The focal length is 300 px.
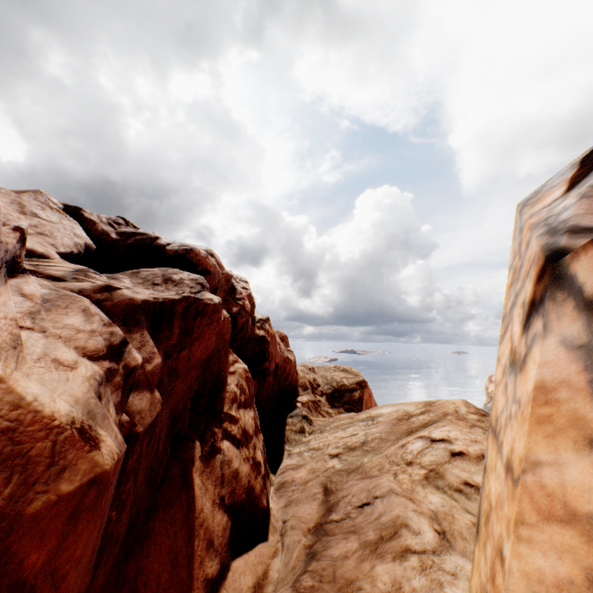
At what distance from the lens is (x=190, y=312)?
32.2ft

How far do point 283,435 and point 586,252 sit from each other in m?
16.8

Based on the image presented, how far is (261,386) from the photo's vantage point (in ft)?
62.1

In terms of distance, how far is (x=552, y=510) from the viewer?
2754 mm

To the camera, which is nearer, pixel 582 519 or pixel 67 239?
pixel 582 519

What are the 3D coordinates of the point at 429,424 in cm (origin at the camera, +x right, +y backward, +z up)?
(534, -1190, -515)

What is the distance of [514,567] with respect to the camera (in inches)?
112

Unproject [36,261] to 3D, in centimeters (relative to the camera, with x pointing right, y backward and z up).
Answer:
(-589, -672, 79)

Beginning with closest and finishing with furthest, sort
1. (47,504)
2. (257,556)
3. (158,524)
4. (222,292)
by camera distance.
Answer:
(47,504)
(158,524)
(257,556)
(222,292)

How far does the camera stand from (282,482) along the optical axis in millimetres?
12555

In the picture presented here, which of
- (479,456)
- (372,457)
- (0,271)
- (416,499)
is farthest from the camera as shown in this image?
(372,457)

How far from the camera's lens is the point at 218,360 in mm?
13445

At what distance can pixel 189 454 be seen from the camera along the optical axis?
844 cm

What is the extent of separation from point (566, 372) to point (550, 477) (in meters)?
1.08

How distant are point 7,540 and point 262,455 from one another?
11.8 metres

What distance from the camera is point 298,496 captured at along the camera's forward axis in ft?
36.8

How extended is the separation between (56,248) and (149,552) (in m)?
7.37

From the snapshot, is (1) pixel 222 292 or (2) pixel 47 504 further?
(1) pixel 222 292

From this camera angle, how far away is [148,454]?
6.26 m

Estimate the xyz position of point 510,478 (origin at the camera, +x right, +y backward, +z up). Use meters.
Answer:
(2.86, -3.96, -2.43)

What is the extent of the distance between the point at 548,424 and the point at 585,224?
3230 millimetres

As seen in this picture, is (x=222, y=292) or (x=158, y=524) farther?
(x=222, y=292)

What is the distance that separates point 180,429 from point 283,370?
559 inches
